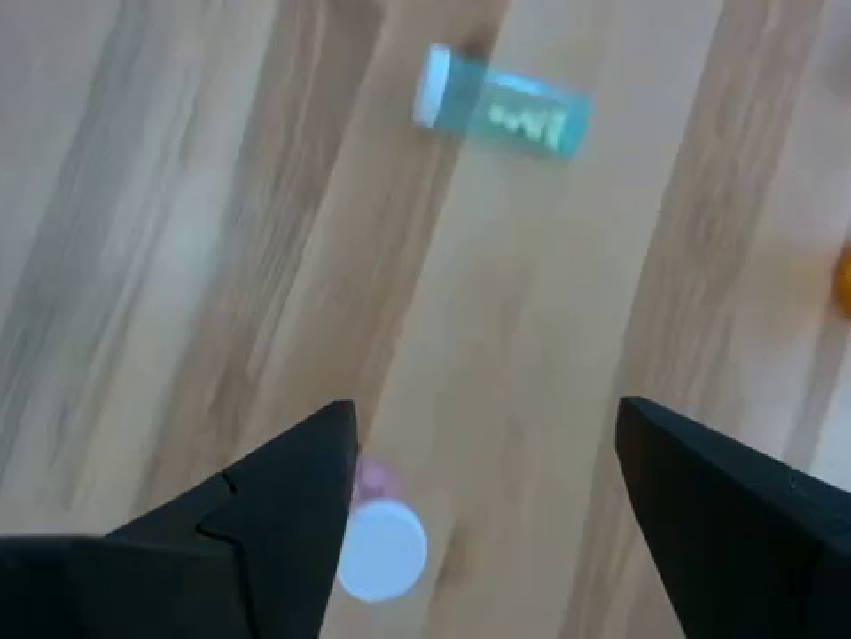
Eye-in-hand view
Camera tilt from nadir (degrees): 10
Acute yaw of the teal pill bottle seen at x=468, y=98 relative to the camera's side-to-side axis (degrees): 10
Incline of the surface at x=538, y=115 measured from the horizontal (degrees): 12
